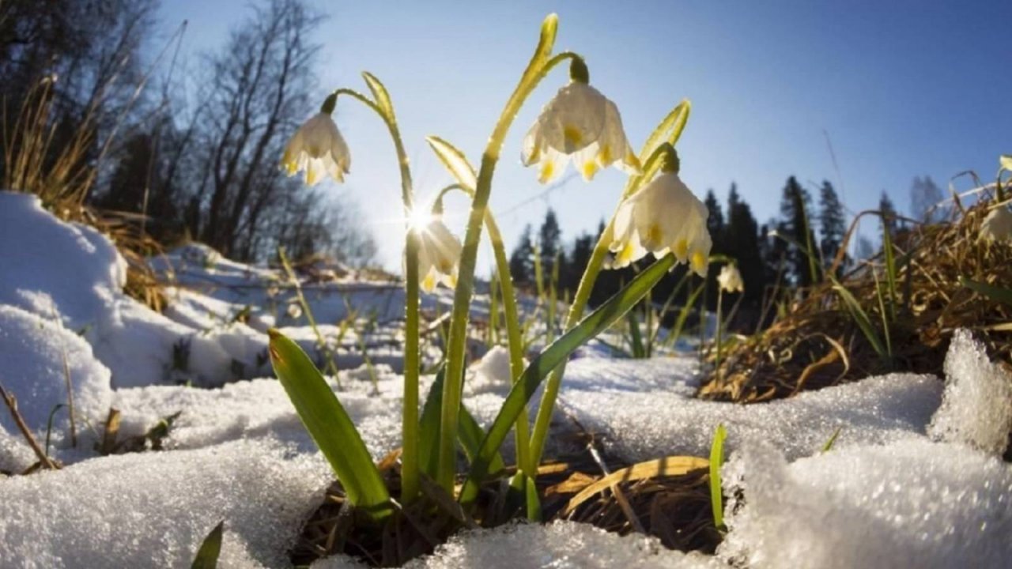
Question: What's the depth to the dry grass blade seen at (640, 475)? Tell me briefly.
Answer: Around 0.317 meters.

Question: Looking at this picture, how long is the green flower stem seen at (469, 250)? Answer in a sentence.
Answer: I'd say 0.135 meters.

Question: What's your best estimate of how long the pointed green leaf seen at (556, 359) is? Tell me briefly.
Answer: Approximately 0.091 meters.

